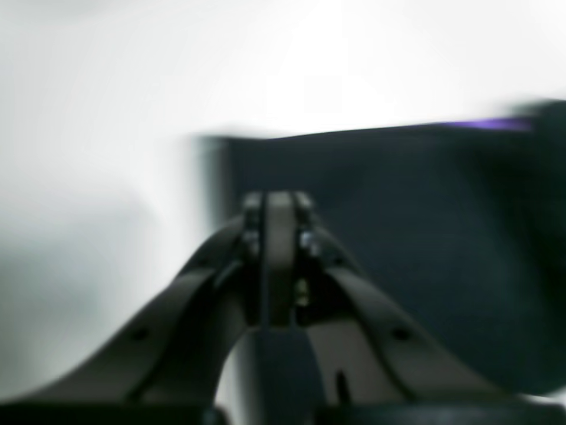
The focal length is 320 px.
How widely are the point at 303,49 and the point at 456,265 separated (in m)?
0.190

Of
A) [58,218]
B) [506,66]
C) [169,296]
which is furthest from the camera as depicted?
[506,66]

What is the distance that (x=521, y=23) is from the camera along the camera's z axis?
0.914 ft

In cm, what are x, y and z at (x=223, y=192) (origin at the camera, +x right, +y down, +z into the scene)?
(-4.0, -1.3, 21.2)

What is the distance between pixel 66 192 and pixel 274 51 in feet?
0.562

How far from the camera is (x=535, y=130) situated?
9.64 inches

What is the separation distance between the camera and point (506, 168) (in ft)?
0.799

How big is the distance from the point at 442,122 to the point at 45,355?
0.307 m

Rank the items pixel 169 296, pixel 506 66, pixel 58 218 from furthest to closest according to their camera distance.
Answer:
pixel 506 66 → pixel 58 218 → pixel 169 296

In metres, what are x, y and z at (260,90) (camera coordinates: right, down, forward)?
(-0.016, -0.087, 0.228)

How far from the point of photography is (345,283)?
77 mm

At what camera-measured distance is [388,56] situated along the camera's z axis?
0.817ft

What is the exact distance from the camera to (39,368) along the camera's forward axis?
0.177 meters

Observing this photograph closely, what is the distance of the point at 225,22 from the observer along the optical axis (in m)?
0.235

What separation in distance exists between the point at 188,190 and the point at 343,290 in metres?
0.157

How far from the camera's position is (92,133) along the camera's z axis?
0.205 metres

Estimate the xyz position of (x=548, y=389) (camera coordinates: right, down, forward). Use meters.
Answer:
(0.177, 0.118, 0.215)

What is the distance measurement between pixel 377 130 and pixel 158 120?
0.507 feet

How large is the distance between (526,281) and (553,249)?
3.2 cm

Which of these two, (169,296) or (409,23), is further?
(409,23)

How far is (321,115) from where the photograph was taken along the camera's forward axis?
23.1 centimetres

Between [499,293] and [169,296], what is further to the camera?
[499,293]
